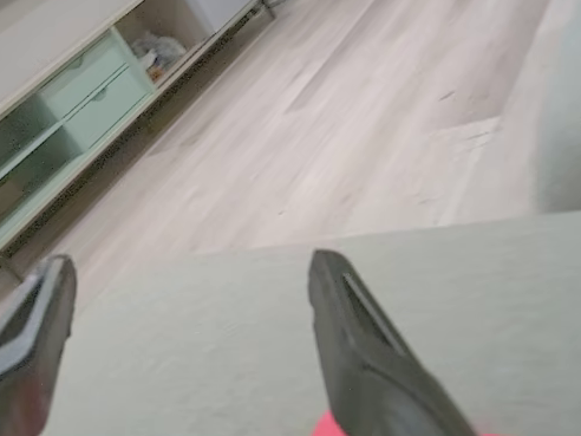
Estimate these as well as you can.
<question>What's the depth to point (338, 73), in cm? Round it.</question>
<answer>Approximately 185 centimeters.</answer>
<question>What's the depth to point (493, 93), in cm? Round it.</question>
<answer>Approximately 126 centimeters.</answer>
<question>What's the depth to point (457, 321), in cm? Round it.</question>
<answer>Approximately 30 centimeters.</answer>
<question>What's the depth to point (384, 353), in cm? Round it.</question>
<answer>Approximately 8 centimeters.</answer>
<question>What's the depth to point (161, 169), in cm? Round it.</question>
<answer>Approximately 204 centimeters.</answer>
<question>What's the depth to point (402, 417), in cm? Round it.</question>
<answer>Approximately 8 centimeters.</answer>
